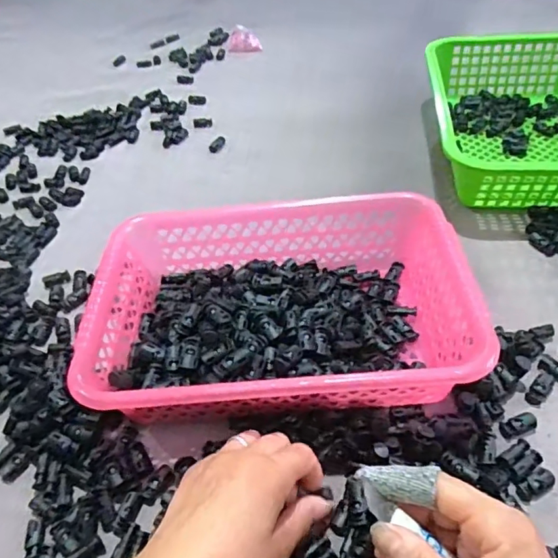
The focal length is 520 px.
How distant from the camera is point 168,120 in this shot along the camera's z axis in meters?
0.767

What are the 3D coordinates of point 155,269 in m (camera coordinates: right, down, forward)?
(-0.126, -0.010, 0.527)

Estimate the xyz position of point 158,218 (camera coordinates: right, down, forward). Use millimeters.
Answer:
(-117, -59, 502)

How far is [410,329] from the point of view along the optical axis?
0.463 meters

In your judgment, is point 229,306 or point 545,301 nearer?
point 229,306

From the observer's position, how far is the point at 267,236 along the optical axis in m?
0.514

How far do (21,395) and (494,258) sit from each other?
47.1cm

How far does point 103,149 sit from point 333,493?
1.936ft

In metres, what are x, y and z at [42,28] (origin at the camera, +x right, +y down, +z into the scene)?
(-0.496, -0.525, 1.086)

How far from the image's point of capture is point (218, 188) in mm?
678

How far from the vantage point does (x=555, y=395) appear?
427mm

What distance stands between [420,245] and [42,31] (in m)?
0.989

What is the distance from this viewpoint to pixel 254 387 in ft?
1.225

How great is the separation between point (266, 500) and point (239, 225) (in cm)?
27.6

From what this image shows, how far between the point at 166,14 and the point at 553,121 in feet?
2.639

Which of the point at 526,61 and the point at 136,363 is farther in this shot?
the point at 526,61

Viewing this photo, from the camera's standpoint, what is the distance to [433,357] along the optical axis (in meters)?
0.443

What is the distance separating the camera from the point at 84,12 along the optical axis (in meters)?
1.109

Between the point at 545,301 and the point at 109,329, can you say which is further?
the point at 545,301

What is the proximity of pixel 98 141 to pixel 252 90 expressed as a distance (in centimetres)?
25.0

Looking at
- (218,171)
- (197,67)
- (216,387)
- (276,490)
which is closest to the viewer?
(276,490)

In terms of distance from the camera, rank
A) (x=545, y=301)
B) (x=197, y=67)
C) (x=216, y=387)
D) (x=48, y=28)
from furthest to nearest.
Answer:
(x=48, y=28)
(x=197, y=67)
(x=545, y=301)
(x=216, y=387)

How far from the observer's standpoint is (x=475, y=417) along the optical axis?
1.326 ft
